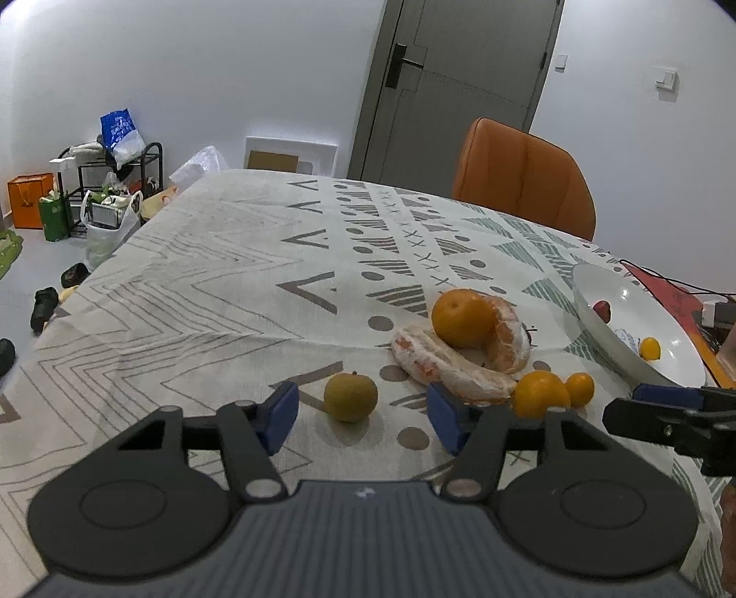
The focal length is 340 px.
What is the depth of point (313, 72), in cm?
129.0
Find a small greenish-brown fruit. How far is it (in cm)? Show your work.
Pixel: (351, 395)
Opposite edges: (323, 397), (377, 397)
Size in the image = 377 - 323 = 54 px
Actual size ≈ 2.7 cm
Depth = focal length * actual size / size in the image = 340 * 2.7 / 54 = 17.0 cm
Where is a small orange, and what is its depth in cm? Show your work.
Pixel: (463, 318)
Opposite edges: (436, 302), (490, 334)
Size in the image = sqrt((490 - 436)^2 + (334 - 302)^2) = 63 px
Actual size ≈ 4.3 cm
Depth = focal length * actual size / size in the image = 340 * 4.3 / 63 = 23.2 cm
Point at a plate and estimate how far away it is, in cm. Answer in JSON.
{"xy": [637, 316], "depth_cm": 32.5}
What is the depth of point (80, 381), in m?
0.137
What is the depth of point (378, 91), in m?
1.367
